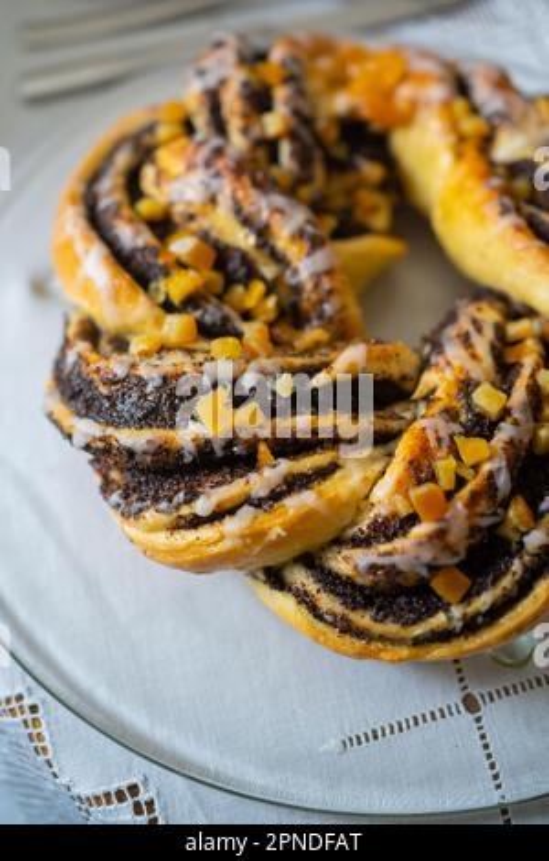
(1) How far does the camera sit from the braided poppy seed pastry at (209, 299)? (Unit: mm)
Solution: 516 mm
